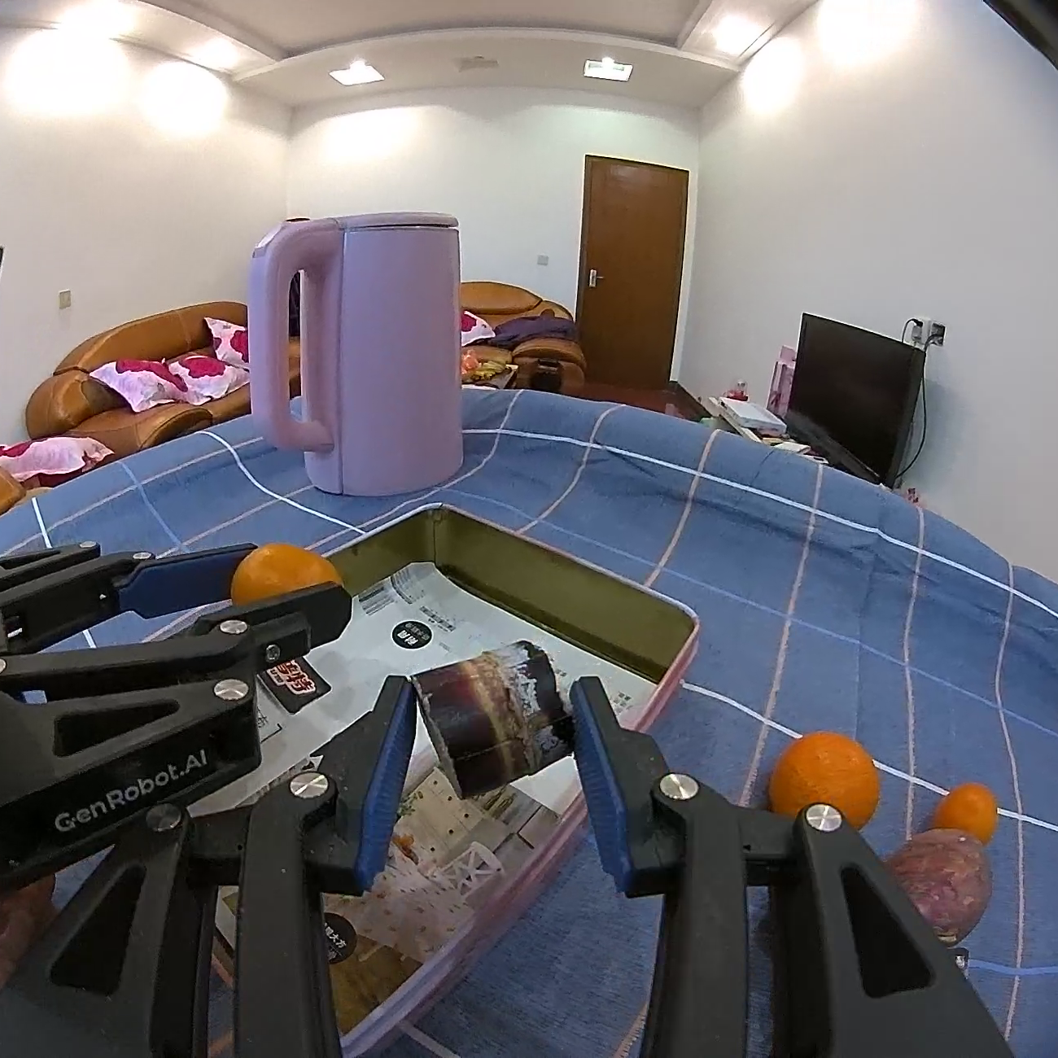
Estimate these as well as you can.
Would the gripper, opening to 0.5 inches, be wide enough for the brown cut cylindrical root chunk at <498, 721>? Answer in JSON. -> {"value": false}
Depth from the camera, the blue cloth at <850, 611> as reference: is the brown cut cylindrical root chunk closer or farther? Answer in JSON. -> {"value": "closer"}
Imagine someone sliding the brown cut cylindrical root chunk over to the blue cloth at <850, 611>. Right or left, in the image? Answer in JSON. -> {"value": "right"}
